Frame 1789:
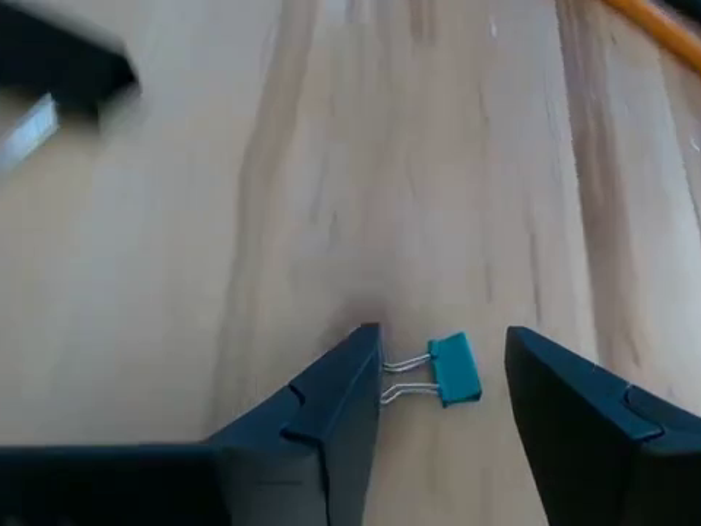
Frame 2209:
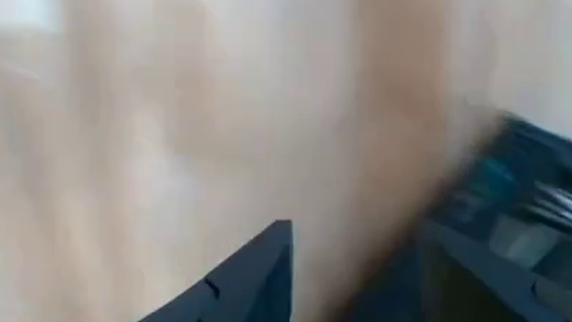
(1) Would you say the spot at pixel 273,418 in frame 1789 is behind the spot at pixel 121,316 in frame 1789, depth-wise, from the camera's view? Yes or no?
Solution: no
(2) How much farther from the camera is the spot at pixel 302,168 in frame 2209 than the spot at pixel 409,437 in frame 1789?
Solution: 6.0 cm
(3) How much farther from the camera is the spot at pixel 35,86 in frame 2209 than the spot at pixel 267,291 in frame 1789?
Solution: 3.4 cm
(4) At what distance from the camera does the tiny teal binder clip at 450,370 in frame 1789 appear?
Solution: 10.7 cm
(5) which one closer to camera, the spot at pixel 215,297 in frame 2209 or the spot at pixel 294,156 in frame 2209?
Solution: the spot at pixel 215,297 in frame 2209
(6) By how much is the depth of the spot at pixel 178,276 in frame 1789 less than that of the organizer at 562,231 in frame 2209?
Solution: 4.9 cm
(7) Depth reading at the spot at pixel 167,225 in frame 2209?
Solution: 16.2 cm
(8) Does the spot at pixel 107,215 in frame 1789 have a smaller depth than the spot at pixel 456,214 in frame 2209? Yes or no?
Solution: yes
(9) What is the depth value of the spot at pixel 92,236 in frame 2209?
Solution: 16.0 cm
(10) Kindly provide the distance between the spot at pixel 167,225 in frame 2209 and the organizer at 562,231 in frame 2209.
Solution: 14.0 cm
